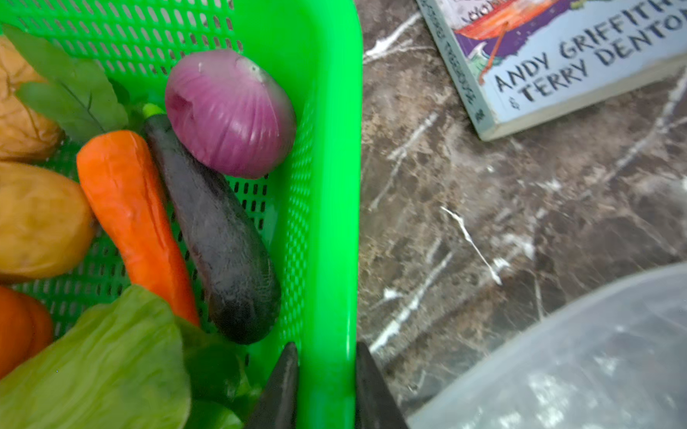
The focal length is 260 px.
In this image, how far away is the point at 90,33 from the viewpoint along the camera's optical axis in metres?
0.139

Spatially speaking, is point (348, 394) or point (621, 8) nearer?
point (348, 394)

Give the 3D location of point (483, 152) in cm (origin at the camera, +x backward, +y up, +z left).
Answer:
(-18.5, 4.0, -9.5)

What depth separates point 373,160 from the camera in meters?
0.188

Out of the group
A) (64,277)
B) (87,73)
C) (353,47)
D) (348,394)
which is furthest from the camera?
(64,277)

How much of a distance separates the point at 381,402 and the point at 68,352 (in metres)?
0.129

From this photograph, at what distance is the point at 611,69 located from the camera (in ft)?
0.534

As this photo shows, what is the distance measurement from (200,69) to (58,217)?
10.4 cm

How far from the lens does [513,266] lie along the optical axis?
171 mm

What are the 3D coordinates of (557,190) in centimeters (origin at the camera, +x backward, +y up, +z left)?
(-17.8, 1.5, -13.7)

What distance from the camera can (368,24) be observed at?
0.209m

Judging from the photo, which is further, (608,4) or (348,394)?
(608,4)

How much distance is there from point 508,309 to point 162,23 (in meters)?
0.258

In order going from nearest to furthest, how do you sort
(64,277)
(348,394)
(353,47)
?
(348,394), (353,47), (64,277)

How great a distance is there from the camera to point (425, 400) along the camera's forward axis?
160 millimetres

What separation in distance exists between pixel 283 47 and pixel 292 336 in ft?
0.446

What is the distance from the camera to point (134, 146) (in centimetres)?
14.0

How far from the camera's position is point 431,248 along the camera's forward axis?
17.5 centimetres

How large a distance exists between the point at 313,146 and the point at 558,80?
6.45 inches

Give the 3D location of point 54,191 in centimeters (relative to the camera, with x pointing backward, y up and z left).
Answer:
(-12.4, 1.2, 15.3)

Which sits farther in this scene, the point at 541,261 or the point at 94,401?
the point at 541,261

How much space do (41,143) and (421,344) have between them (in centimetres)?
25.3

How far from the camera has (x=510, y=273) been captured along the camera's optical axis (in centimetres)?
17.1
